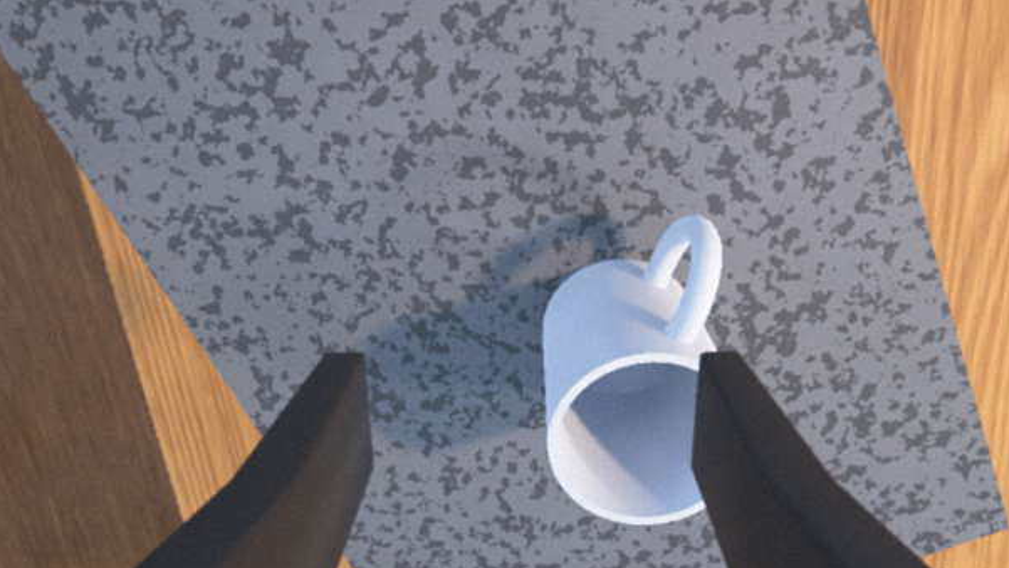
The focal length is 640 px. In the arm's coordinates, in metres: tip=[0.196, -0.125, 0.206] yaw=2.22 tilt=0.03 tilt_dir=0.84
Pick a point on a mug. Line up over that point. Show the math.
Mug: pixel (638, 404)
Where the gripper would land: (529, 164)
Gap right in the picture ≈ 0.048 m
Gap up in the picture ≈ -0.107 m
Picture right, in the arm's axes = (cos(yaw), sin(yaw)) = (cos(2.22), sin(2.22)) = (-0.605, 0.797)
Picture up, in the arm's axes = (-sin(yaw), cos(yaw)) = (-0.797, -0.605)
Move = gap right · picture right + gap up · picture up = 0.048 · (-0.605, 0.797) + (-0.107) · (-0.797, -0.605) = (0.056, 0.103) m
Goal = tip + move = (0.196, -0.125) + (0.056, 0.103) = (0.252, -0.022) m
Length of the move = √(0.056² + 0.103²) = 0.117 m
Lined up before moving (within 0.02 m)? 0.117 ≥ 0.02, so no
